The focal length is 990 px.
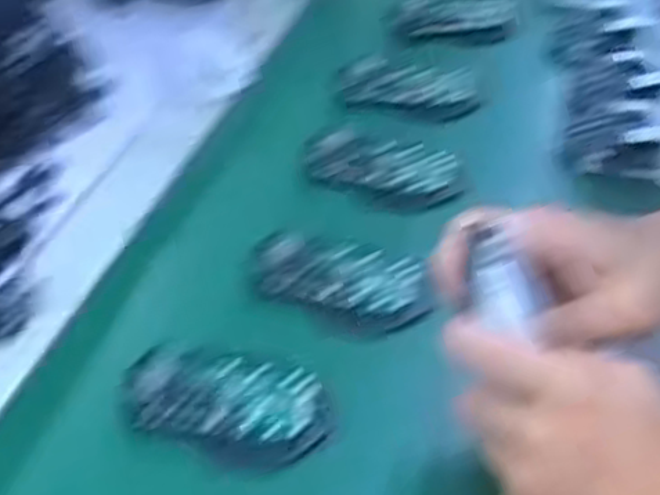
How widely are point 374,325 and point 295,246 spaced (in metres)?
0.081

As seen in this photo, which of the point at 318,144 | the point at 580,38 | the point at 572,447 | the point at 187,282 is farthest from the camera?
the point at 580,38

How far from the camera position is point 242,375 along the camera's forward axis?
1.841ft

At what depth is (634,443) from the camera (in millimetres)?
410

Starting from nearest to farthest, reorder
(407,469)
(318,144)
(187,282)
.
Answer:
(407,469) < (187,282) < (318,144)

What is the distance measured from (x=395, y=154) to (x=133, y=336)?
257mm

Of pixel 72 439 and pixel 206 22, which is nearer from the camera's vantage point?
pixel 72 439

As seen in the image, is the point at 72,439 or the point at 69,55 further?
the point at 69,55

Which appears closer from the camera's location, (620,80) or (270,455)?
(270,455)

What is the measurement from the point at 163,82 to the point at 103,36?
81 mm

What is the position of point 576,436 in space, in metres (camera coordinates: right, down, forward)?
(0.101, 0.078, 0.416)

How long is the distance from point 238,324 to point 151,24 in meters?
0.388

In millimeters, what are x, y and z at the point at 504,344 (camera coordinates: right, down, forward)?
(74, 41, 426)

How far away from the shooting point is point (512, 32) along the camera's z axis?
0.886 m

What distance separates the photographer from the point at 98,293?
0.625m

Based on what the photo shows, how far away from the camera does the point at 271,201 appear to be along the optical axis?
0.700m

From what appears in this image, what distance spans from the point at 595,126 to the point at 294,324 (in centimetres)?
29.3

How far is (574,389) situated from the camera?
1.370 feet

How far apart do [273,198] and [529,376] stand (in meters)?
0.318

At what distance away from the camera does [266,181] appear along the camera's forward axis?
71.7 centimetres

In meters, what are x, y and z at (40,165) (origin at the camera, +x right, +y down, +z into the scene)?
(-0.216, -0.062, 0.726)

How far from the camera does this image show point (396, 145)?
0.742 meters

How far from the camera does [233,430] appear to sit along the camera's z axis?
0.535 metres
